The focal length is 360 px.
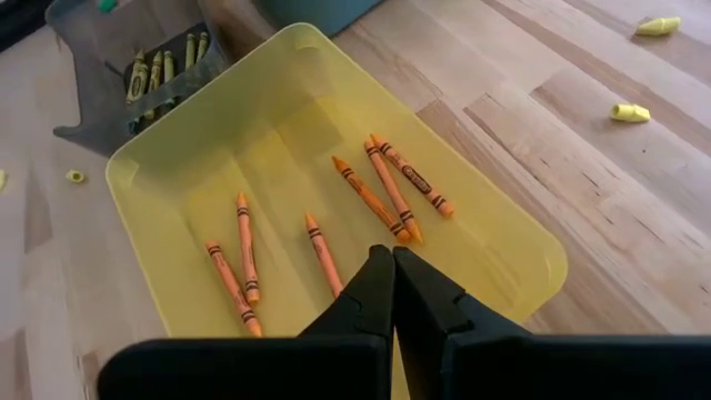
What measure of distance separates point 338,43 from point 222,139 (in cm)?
14.4

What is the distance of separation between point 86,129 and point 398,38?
0.265m

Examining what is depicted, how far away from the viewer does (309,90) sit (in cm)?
31.4

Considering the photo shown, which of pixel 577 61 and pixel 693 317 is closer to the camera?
pixel 693 317

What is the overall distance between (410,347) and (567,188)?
208 millimetres

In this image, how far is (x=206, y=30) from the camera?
0.399 meters

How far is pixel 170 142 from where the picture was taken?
0.903ft

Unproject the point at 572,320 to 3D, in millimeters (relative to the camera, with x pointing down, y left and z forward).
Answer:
(70, -123, 211)

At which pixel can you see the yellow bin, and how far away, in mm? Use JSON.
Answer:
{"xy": [501, 240], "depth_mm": 237}

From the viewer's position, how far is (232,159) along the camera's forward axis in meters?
0.313

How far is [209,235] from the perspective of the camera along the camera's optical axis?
0.290m

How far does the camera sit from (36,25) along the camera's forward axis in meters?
0.490

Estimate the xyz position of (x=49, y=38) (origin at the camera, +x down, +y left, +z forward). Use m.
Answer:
(-0.216, 0.419, 0.478)

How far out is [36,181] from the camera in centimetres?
36.9

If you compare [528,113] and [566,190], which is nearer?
[566,190]

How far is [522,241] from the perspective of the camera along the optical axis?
0.769ft

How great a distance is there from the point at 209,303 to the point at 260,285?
3.8 centimetres

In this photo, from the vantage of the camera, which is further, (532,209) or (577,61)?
(577,61)
